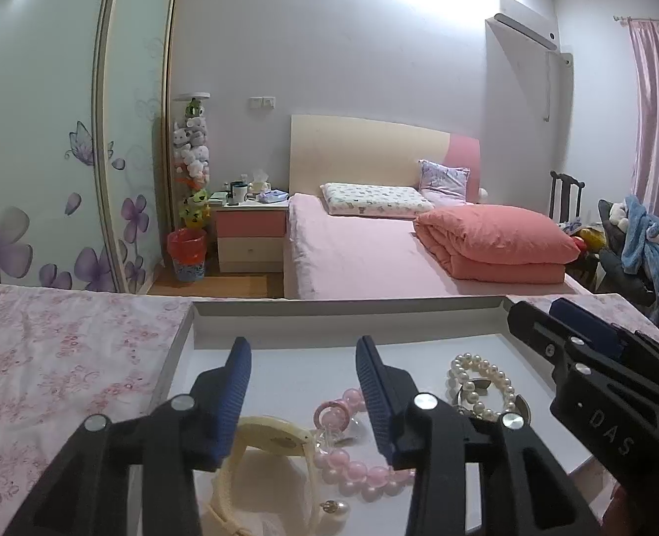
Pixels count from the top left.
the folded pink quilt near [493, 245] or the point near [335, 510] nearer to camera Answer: The point near [335, 510]
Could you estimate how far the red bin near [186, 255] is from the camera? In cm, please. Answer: 171 centimetres
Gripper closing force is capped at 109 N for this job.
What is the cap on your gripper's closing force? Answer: It is capped at 109 N.
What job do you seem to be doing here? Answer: I seem to be picking up or sorting the accessories in the tray.
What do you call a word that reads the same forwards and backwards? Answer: It is called a palindrome.
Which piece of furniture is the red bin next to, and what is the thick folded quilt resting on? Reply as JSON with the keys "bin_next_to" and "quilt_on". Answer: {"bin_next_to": "nightstand", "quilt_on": "bed"}
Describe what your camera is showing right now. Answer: Black gripper fingers are held over a shallow tray of bracelets and other accessories, with a bedroom in the background.
